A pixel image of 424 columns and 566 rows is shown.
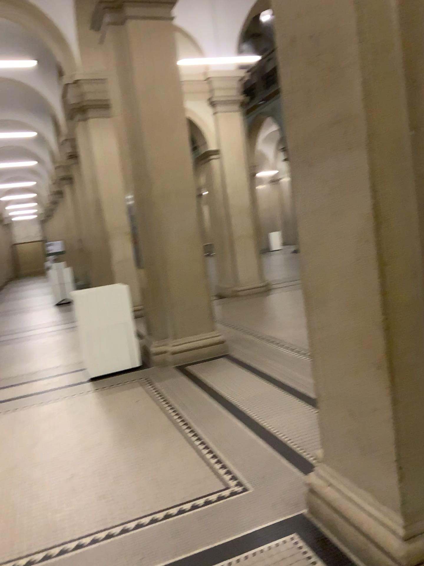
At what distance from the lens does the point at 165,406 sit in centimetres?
417

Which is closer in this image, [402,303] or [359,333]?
[402,303]

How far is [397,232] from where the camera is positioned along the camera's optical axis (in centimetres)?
175

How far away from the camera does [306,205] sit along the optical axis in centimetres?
210

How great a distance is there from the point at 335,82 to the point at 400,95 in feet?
0.79

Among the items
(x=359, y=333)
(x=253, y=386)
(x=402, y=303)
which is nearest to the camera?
(x=402, y=303)

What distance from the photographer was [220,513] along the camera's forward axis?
2520 millimetres

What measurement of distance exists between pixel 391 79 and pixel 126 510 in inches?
99.3

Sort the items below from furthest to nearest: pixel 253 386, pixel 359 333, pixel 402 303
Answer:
pixel 253 386, pixel 359 333, pixel 402 303

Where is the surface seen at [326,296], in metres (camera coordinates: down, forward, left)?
(0.07, 2.07, -0.50)

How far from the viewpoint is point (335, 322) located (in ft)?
6.64

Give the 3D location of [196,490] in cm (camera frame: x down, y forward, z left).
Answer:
(123, 276, 10)

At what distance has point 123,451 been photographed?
3.42 m

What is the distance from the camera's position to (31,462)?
343cm

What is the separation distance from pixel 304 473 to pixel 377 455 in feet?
3.31

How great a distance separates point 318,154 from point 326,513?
5.42 feet

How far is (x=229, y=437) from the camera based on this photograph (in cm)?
339

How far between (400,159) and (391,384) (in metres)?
0.85

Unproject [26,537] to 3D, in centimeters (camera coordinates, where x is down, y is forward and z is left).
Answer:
(138, 253, 100)

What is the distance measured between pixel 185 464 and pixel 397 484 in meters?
1.60

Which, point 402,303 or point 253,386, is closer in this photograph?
point 402,303

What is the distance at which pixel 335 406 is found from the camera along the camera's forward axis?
2139 mm
